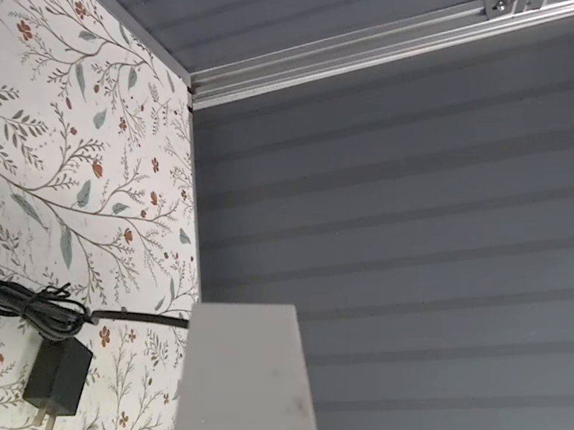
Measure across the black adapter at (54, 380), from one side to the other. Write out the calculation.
True span ≈ 4.1 cm
Edge pixels: (30, 373), (82, 390)
Span in pixels = √((82 − 30)² + (390 − 373)²) = 55 px
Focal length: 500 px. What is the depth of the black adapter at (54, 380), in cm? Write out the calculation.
Depth = focal length × true span ÷ span in pixels = 500 × 4.1 ÷ 55 = 37.3 cm
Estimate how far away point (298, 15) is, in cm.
65.0
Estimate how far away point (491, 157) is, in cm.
64.1
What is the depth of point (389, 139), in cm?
69.0
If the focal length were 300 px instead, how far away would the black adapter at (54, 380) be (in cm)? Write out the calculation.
Depth = focal length × true span ÷ span in pixels = 300 × 4.1 ÷ 55 = 22.4 cm
